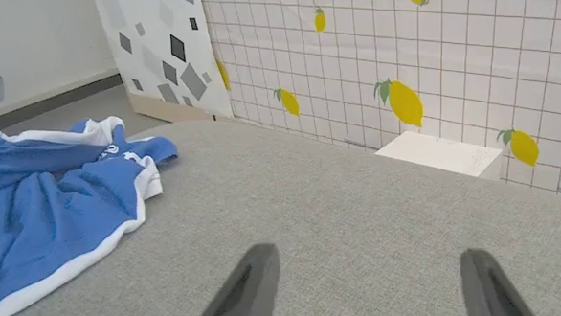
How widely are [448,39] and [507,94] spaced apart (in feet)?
0.472

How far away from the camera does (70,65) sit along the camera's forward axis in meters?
2.014

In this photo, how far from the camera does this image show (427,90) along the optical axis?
909 mm

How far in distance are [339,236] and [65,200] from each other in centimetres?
20.8

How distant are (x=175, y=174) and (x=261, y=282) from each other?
375 millimetres

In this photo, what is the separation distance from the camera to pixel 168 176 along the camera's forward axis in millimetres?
459

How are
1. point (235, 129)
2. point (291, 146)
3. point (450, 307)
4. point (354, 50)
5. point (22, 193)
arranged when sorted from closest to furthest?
point (450, 307) < point (22, 193) < point (291, 146) < point (235, 129) < point (354, 50)

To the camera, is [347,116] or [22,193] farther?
[347,116]

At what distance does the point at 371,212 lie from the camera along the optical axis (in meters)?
0.345

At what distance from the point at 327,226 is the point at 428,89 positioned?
65.3 centimetres

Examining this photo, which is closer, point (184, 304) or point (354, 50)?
point (184, 304)

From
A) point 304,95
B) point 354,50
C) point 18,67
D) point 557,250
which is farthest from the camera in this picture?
point 18,67

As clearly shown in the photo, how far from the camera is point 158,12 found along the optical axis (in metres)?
1.383

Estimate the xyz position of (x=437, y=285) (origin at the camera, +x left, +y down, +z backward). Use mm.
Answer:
(-91, 74, -260)

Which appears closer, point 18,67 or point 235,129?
point 235,129

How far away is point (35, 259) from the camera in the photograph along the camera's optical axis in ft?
1.094

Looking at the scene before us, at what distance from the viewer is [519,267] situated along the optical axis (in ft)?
0.862

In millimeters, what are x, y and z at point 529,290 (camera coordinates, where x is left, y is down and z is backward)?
(-139, 74, -242)

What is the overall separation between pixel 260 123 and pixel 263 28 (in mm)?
268

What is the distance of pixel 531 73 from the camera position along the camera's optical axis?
0.757m

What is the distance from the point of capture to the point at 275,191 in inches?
15.72

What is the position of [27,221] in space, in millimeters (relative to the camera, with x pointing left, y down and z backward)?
(174, 45, -351)

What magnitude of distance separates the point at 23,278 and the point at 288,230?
0.574 feet
